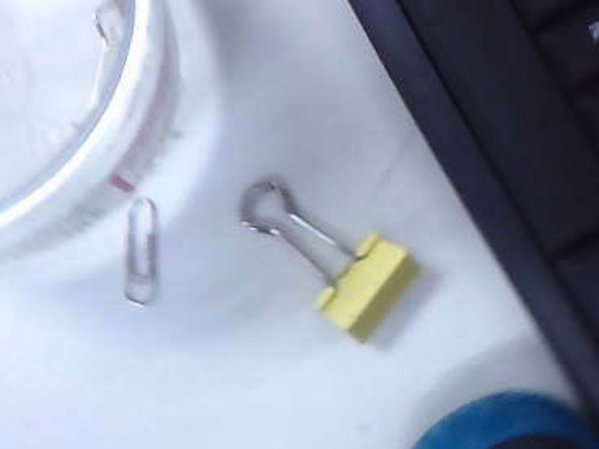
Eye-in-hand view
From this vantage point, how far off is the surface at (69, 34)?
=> 7.9 inches
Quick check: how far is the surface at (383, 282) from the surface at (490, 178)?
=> 1.5 inches
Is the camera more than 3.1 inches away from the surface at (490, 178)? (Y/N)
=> Y
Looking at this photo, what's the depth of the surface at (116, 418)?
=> 7.7 inches
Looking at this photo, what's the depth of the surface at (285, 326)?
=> 7.8 inches
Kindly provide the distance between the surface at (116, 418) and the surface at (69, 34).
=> 4.0 inches
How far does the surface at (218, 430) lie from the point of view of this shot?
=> 7.7 inches
